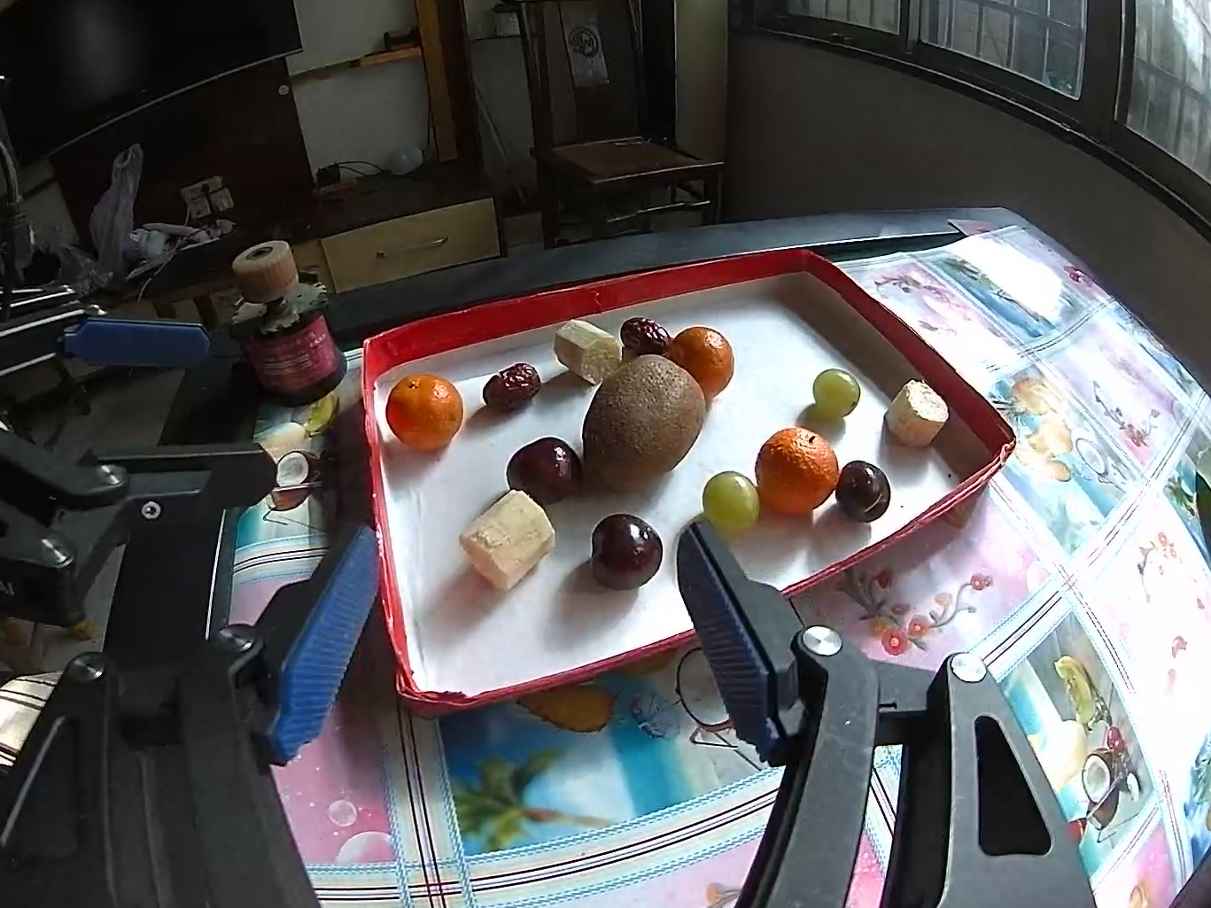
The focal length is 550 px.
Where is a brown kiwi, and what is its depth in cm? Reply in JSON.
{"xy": [642, 428], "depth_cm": 20.7}
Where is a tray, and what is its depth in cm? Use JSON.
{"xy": [469, 644], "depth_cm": 17.9}
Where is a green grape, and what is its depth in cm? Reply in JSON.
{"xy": [731, 496], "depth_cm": 19.5}
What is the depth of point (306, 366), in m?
0.281
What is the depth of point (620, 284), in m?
0.309
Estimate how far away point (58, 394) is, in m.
1.541
